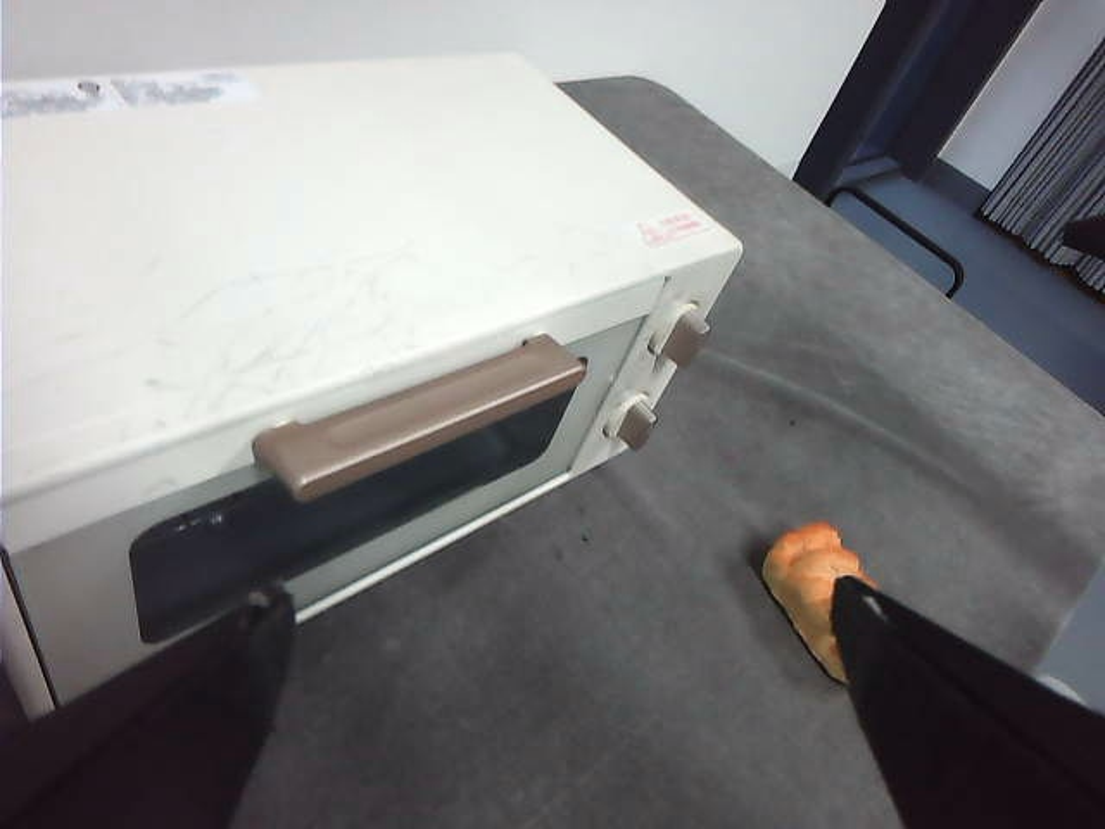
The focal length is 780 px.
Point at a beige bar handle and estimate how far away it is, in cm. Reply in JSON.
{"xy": [420, 417], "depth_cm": 28.5}
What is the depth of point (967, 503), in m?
0.670
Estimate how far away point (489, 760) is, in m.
0.403
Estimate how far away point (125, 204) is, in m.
0.293
